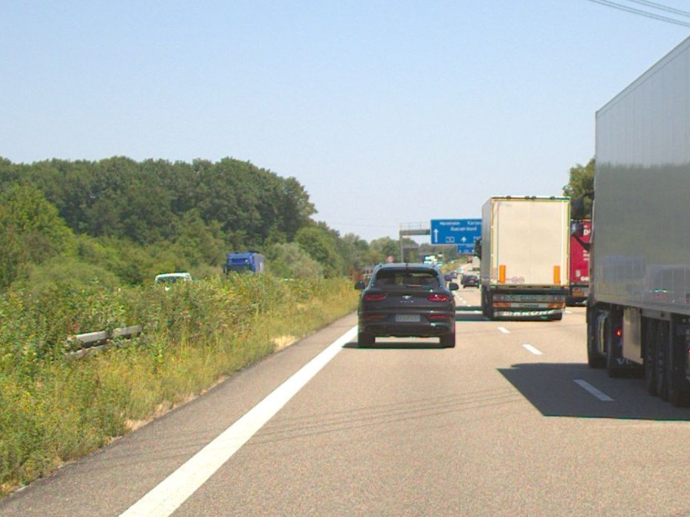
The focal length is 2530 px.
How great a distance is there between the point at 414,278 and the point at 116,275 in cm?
1697

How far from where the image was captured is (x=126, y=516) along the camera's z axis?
51.0ft

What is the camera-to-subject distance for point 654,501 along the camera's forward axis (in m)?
16.8

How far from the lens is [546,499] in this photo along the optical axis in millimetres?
16841

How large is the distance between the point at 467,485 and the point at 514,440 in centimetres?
459

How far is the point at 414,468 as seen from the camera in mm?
19489

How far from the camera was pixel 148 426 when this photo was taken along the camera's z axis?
23661 mm

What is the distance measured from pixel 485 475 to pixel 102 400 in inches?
268

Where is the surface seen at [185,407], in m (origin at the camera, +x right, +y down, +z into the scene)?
(-1.74, 1.62, 27.66)

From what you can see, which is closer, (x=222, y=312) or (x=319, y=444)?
(x=319, y=444)

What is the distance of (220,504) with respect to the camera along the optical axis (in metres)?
16.3

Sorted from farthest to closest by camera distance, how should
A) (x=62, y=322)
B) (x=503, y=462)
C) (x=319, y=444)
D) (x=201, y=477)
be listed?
(x=62, y=322) > (x=319, y=444) > (x=503, y=462) > (x=201, y=477)

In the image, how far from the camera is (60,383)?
22683 millimetres

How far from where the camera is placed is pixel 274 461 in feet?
65.4

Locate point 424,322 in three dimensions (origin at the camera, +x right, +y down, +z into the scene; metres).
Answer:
(1.56, 1.24, 49.25)

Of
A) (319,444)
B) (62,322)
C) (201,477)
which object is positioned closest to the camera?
(201,477)

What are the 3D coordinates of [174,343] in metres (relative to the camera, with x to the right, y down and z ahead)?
(-2.20, 1.09, 32.78)

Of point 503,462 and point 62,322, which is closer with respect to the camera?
point 503,462

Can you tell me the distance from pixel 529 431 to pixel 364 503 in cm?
745

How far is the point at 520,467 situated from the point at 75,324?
9.41 metres

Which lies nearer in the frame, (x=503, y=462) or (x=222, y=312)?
(x=503, y=462)

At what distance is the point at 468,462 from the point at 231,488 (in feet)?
9.86

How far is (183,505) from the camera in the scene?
16.2 m
